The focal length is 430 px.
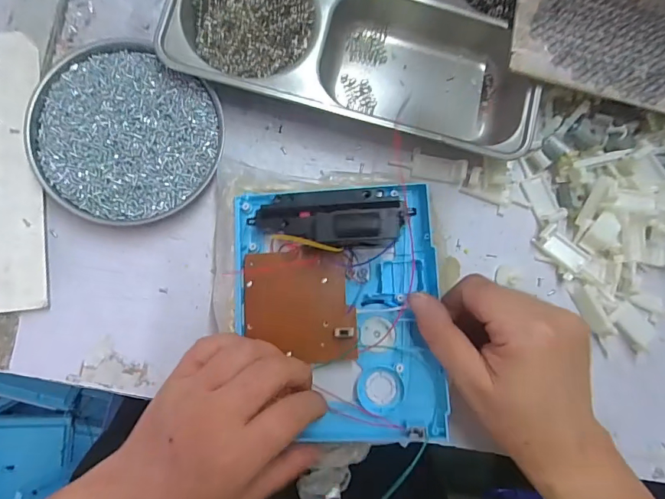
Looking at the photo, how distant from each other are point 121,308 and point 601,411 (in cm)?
38.8

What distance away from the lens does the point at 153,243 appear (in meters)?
0.33

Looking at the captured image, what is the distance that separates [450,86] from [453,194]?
9.0cm

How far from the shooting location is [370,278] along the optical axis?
0.966 feet

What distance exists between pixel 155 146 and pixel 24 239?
0.380 ft

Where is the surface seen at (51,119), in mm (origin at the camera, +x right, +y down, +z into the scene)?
(-205, -95, 304)

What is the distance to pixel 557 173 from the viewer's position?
366mm

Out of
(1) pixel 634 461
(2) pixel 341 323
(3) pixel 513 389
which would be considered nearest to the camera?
(3) pixel 513 389

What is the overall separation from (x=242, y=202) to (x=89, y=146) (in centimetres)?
12.4

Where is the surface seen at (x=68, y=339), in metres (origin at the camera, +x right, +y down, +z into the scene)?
(-0.194, 0.066, 0.307)

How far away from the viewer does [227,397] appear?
231mm

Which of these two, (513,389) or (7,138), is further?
(7,138)

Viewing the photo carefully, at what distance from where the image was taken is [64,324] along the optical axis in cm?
30.9

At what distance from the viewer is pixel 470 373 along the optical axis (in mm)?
249

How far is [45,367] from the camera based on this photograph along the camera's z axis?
0.30m

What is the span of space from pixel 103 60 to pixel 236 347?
23.6cm

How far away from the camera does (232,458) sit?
8.65 inches

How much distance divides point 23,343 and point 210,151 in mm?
196

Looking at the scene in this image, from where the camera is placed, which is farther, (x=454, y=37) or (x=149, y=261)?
(x=454, y=37)

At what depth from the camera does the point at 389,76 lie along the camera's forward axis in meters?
0.36

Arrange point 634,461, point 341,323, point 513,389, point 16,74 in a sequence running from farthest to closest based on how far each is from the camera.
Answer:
point 634,461 > point 16,74 > point 341,323 > point 513,389

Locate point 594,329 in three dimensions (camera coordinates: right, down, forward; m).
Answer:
(0.207, 0.063, 0.356)

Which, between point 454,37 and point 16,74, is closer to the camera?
point 16,74
